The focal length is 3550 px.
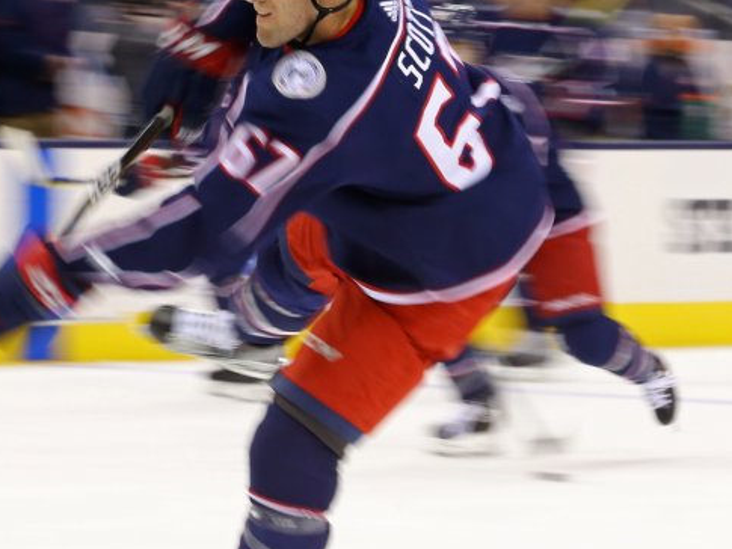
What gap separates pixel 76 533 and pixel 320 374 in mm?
2658

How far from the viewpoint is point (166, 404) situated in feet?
38.0

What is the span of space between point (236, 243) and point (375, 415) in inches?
25.1

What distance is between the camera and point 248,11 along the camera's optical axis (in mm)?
6137

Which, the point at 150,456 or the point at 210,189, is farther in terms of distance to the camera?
the point at 150,456

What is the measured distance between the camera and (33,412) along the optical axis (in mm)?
11142

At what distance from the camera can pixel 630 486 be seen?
893cm

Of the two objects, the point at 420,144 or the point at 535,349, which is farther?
the point at 535,349

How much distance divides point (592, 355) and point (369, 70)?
4.57m

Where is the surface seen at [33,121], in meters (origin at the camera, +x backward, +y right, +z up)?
(-13.33, -1.24, 0.57)

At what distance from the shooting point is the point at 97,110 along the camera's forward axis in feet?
44.5

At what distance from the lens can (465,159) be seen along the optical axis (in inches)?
196

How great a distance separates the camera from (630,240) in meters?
14.8

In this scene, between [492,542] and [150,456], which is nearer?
[492,542]

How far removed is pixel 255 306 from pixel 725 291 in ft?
18.9

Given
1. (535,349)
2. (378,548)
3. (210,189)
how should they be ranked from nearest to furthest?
(210,189)
(378,548)
(535,349)

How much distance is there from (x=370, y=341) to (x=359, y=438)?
170 millimetres

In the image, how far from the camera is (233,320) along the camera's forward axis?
32.6ft

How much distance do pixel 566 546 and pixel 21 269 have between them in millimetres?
3207

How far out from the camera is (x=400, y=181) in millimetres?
4818

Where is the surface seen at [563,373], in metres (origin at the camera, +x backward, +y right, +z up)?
(-13.33, 0.74, -0.37)

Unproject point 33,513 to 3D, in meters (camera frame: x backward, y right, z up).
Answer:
(-8.09, -0.76, -0.54)

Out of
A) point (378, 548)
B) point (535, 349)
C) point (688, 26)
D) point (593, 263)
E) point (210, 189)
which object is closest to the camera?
point (210, 189)
